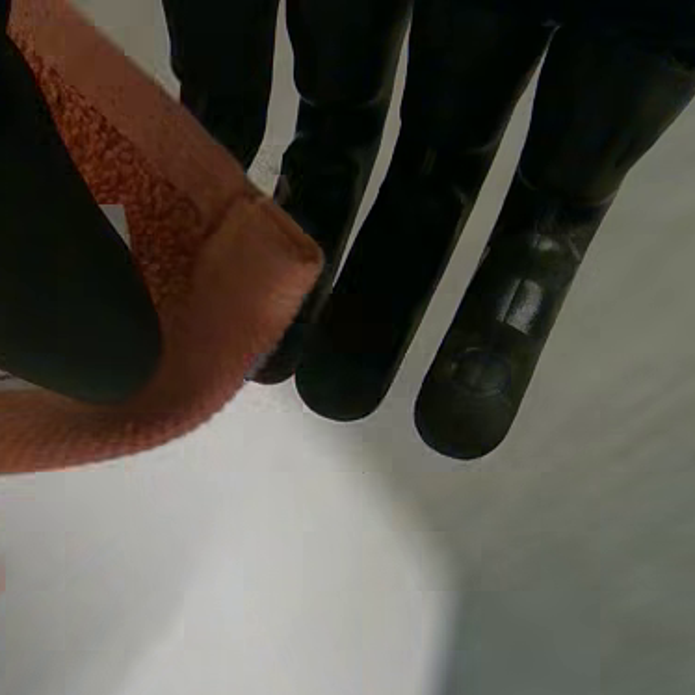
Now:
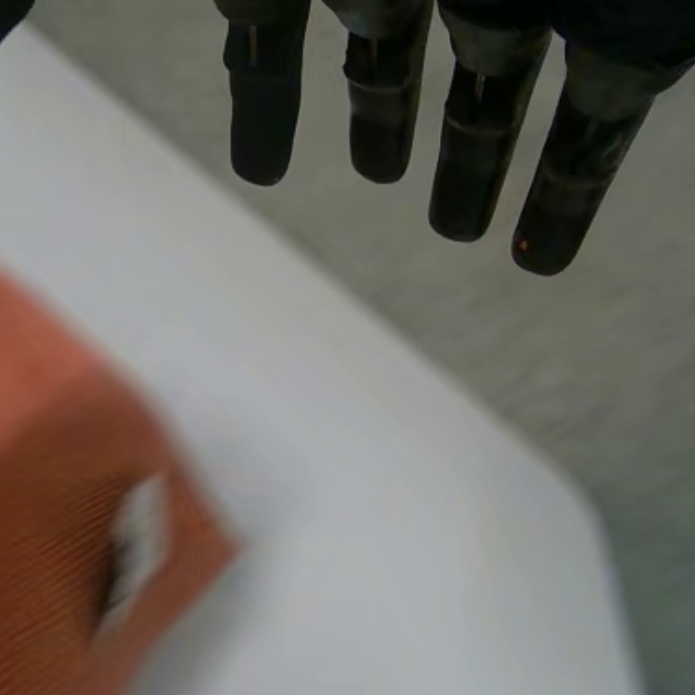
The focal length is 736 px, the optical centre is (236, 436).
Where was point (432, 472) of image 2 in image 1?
[297, 530]
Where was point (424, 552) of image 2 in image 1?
[254, 605]
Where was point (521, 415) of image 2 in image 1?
[421, 482]
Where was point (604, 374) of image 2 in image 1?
[499, 462]
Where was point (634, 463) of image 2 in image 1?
[513, 547]
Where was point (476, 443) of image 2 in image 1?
[362, 504]
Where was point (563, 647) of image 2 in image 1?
out of view
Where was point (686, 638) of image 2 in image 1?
out of view
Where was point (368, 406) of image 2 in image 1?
[256, 459]
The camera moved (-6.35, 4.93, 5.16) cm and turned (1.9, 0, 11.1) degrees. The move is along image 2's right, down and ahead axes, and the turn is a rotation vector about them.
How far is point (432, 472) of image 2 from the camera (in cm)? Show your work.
Same point in image 1: (297, 530)
Lens distortion: small
With the camera's turn undone = (297, 530) rotated by (-1.9, 0, -11.1) degrees = (317, 541)
Parallax in x = 317 − 432 = -115 px
Pixels from centre = 317 − 236 = 81 px
Depth = (focal length × move right − pixels from centre × move ahead) ÷ parallax = (736 × (-6.35) − 81 × 5.16) ÷ (-115) = (-4673.6 − 417.96) ÷ (-115) = -5091.56 ÷ (-115) = 44.3 cm
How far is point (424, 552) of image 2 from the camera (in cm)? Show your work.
Same point in image 1: (254, 605)
Lens distortion: small
With the camera's turn undone = (254, 605) rotated by (-1.9, 0, -11.1) degrees = (289, 624)
Parallax in x = 289 − 424 = -135 px
Pixels from centre = 289 − 236 = 53 px
Depth = (focal length × move right − pixels from centre × move ahead) ÷ parallax = (736 × (-6.35) − 53 × 5.16) ÷ (-135) = (-4673.6 − 273.48) ÷ (-135) = -4947.08 ÷ (-135) = 36.6 cm
